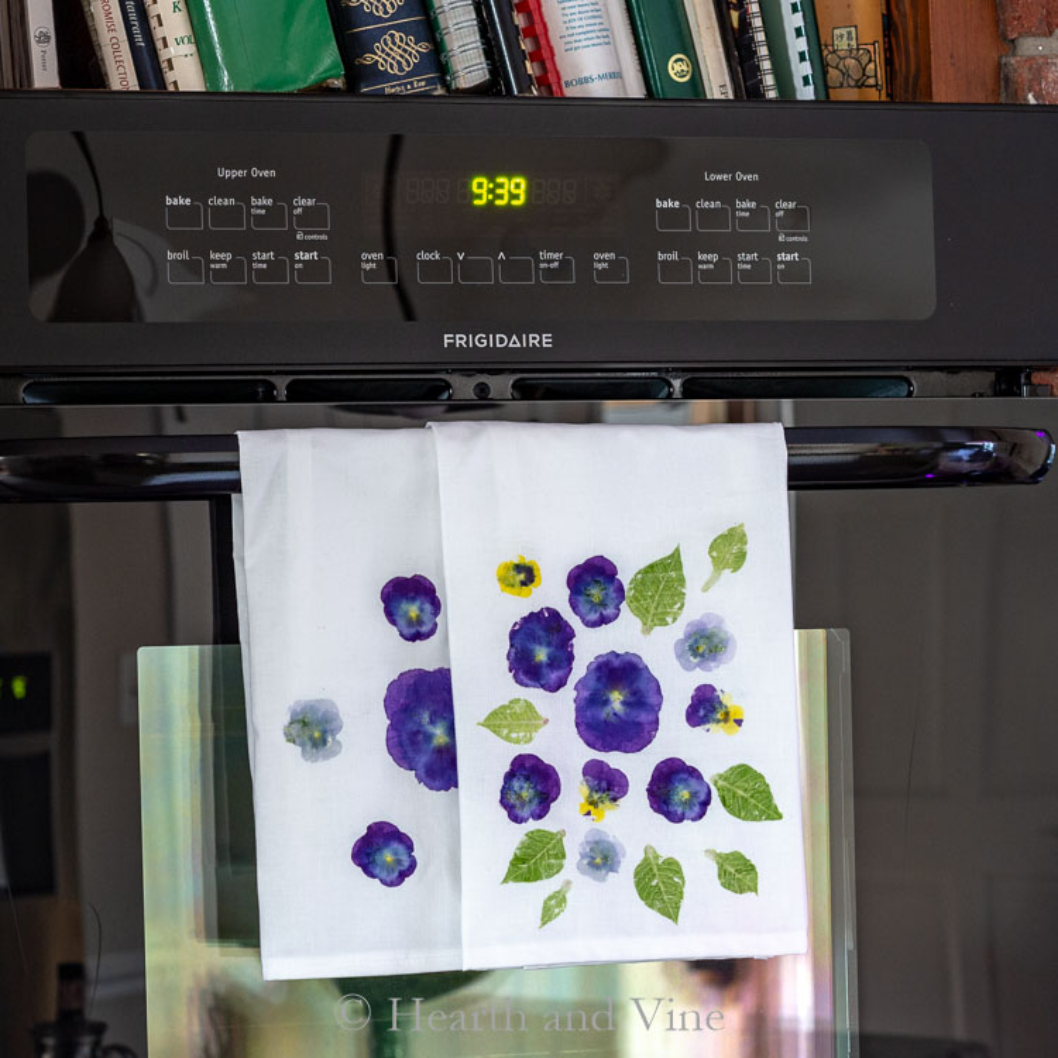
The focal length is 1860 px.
**Estimate depth: the white tea towel near (349, 701). Tell me briefly.**
About 1.19 m.

**In this picture, how far from the camera is the pressed flower tea towel near (624, 690)? Tell me briefly.**
Maybe 1.20 m.

**The frigidaire logo near (498, 340) — depth? Tell me briefly.**
Close to 1.26 m.

